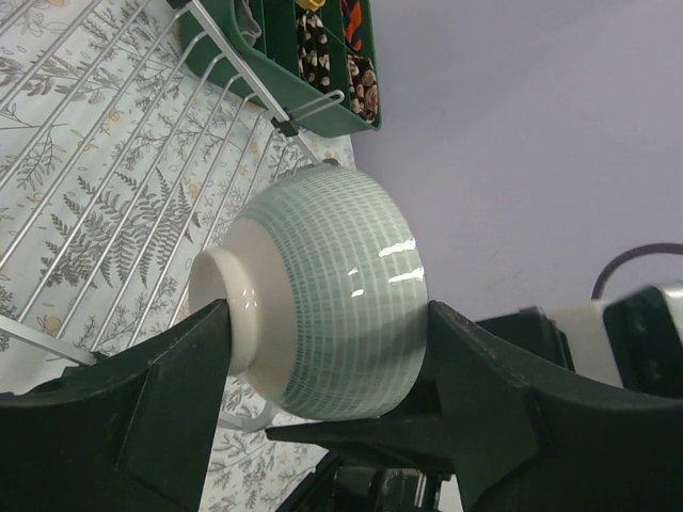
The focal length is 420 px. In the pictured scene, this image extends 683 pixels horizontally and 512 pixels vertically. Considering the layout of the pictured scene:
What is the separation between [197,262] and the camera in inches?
6.23

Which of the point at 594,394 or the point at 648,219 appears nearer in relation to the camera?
the point at 594,394

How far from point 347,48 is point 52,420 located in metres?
0.63

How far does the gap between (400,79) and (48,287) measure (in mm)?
605

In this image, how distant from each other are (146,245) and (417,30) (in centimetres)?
56.2

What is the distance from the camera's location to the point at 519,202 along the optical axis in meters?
0.65

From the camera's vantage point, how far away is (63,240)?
305 millimetres

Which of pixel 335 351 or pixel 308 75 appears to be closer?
pixel 335 351

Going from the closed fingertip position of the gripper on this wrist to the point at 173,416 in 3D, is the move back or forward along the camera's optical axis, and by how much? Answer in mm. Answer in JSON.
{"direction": "back", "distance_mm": 55}

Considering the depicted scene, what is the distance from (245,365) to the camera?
15.0 centimetres

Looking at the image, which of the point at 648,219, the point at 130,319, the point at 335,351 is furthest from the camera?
the point at 648,219

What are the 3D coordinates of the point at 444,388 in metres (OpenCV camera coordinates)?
(0.034, 0.039, 0.126)

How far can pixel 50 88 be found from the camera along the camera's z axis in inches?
12.17

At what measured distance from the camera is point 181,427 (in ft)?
0.33

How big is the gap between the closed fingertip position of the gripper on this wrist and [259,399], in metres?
0.34

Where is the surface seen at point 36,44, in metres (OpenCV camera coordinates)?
(-0.218, -0.159, 0.305)

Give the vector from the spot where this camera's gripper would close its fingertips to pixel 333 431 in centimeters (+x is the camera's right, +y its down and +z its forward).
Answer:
(0.2, 5.3, 2.3)

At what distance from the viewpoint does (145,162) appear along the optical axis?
37.1 centimetres

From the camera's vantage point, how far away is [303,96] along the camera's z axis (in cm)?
48.1

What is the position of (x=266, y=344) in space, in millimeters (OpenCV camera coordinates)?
(-23, 29, 145)

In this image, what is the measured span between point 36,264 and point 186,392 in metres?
0.25

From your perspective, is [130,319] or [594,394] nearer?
[594,394]

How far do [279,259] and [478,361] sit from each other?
73mm

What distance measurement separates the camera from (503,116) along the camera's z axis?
2.083 feet

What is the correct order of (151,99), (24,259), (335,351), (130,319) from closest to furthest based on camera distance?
(335,351), (24,259), (130,319), (151,99)

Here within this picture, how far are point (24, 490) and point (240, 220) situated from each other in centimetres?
11.6

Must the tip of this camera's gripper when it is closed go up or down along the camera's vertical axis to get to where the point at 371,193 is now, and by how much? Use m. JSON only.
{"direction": "up", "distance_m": 0.043}
